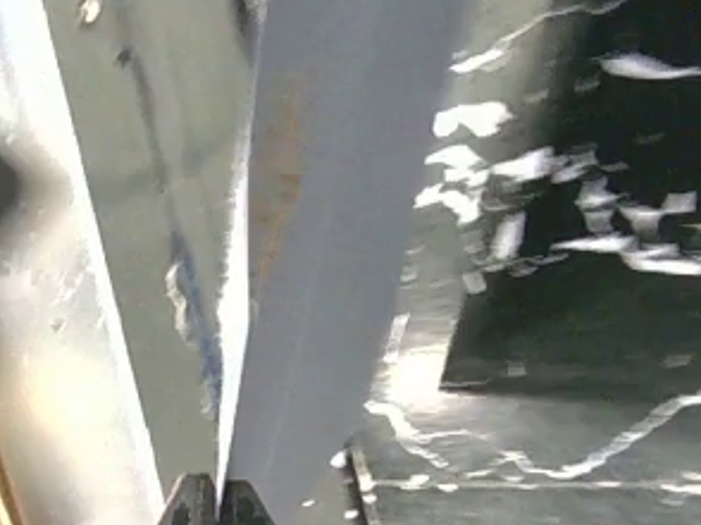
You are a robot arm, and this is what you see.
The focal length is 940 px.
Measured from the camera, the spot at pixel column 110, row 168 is 0.390 metres away.
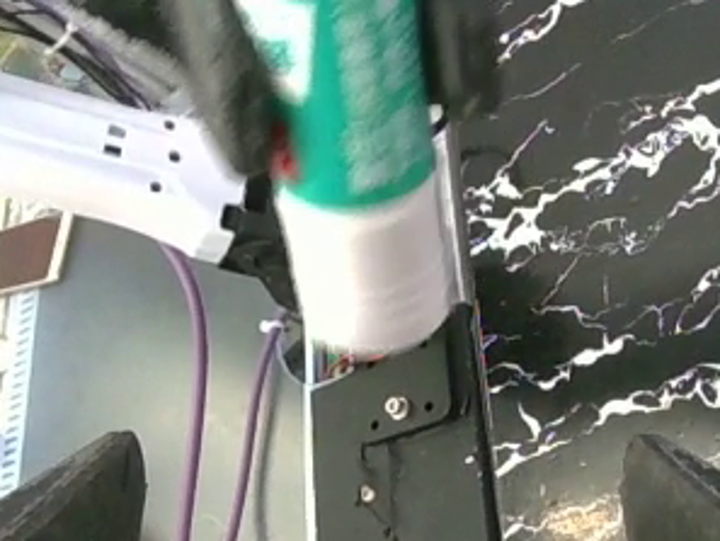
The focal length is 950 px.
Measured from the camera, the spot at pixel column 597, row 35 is 0.575 metres away.
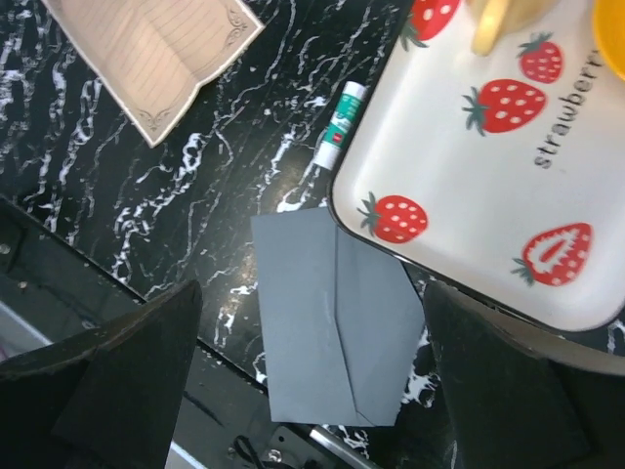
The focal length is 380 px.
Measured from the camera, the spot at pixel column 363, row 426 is 0.380 metres away.
